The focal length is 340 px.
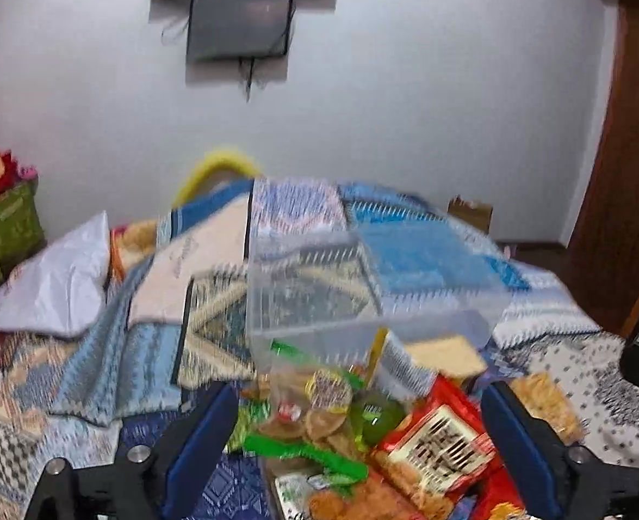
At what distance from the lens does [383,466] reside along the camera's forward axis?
0.196 metres

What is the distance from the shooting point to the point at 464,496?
17.5 cm

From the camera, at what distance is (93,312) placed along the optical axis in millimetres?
634

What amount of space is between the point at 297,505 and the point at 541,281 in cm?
51.1

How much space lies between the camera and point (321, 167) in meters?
1.439

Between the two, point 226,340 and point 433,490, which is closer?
point 433,490

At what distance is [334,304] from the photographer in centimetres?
39.5

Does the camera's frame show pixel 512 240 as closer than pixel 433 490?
No

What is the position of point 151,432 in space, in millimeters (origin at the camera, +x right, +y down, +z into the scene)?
(-155, 146, 241)

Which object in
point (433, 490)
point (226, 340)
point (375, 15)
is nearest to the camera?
point (433, 490)

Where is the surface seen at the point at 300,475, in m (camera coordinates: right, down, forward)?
(-0.016, 0.135, 0.180)

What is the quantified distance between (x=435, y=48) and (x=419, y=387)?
1.499 m

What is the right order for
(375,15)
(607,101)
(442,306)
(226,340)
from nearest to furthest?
(226,340) < (442,306) < (375,15) < (607,101)

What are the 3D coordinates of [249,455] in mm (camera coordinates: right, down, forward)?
(-59, 149, 225)

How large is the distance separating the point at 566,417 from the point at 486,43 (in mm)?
1653

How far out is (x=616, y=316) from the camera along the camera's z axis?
134.9cm

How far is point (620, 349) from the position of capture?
0.306 metres

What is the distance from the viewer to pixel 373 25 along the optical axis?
3.750 ft

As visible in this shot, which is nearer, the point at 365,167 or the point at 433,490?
the point at 433,490

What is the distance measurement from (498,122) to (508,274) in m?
1.338

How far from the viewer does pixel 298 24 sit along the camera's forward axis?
1.105m

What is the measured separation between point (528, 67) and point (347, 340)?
1.799 m

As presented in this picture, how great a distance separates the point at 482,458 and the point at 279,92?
4.511ft
